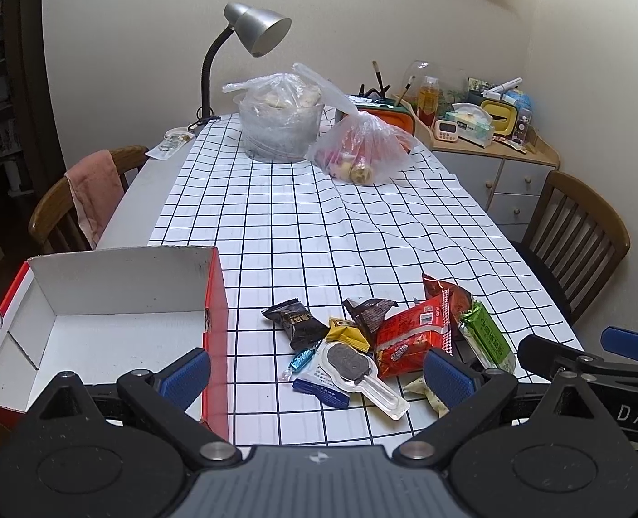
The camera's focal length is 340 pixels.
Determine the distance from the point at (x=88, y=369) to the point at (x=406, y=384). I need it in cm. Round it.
39
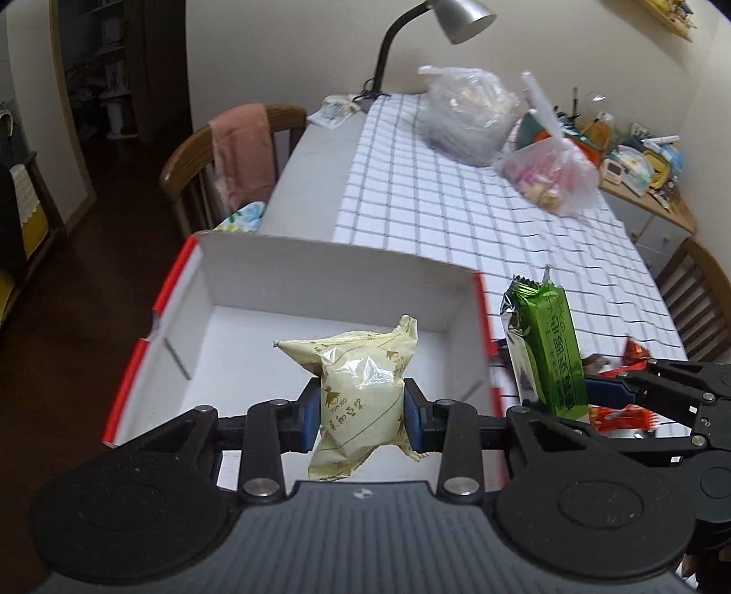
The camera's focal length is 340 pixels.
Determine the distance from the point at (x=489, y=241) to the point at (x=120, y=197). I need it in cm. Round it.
201
